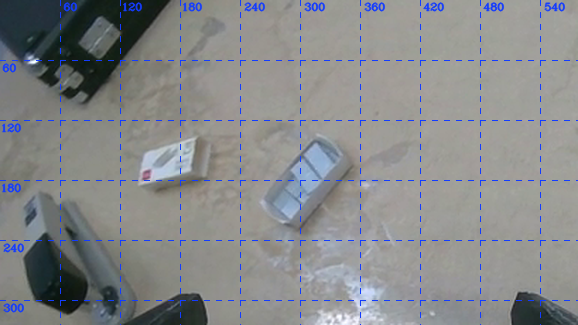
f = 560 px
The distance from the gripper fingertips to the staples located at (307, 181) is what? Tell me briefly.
Around 21.1 centimeters to the staples located at (307, 181).
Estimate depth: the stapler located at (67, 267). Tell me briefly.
36.6 centimeters or so.
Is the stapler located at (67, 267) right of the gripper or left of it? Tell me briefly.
Hmm, left.
